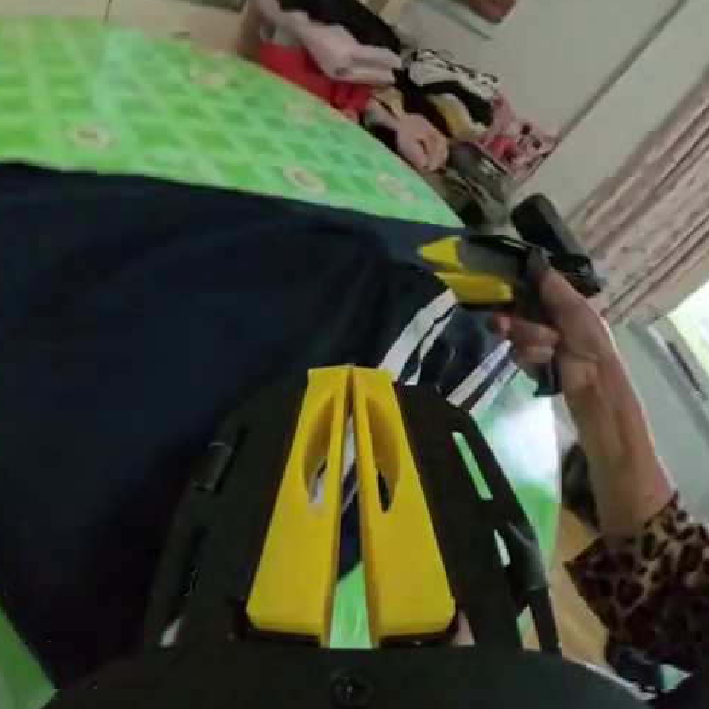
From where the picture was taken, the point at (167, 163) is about 0.49 meters away.
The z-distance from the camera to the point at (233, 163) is 0.58 meters.
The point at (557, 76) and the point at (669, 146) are 0.83 meters apart.
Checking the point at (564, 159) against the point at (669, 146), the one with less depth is the point at (669, 146).
